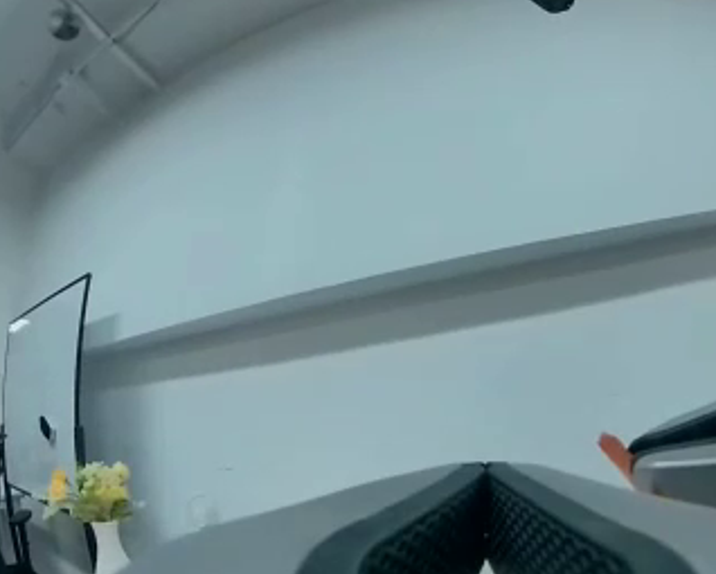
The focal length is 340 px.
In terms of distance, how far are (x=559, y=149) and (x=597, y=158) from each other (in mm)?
113

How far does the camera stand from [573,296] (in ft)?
2.555

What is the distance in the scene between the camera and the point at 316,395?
41.64 inches

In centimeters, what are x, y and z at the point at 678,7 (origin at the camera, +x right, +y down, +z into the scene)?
(118.0, -121.1, 73.5)

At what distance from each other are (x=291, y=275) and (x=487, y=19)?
3.953ft

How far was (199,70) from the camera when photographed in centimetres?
180.1

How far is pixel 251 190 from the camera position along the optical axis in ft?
4.064

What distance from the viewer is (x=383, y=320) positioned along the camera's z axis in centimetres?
101.5

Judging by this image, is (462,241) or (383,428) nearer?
(462,241)

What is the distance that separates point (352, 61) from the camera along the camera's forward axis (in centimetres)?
126.0

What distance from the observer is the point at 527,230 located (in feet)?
2.512

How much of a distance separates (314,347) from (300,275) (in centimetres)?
23.6

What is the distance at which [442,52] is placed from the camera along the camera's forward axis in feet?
3.573

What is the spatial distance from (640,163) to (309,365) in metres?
1.161

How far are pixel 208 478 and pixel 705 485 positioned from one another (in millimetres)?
1444

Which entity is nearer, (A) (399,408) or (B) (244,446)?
(A) (399,408)

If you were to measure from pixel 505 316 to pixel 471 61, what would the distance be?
897 mm

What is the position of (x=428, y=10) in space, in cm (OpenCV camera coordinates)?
(21.4, -118.3, 121.0)

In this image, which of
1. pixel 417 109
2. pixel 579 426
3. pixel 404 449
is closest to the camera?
pixel 579 426

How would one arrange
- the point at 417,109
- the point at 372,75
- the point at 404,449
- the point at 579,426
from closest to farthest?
the point at 579,426 < the point at 404,449 < the point at 417,109 < the point at 372,75

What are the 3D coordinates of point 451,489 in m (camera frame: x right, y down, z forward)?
(0.023, 0.058, 0.085)

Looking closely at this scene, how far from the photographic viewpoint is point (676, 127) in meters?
0.655

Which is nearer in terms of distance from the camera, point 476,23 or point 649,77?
point 649,77
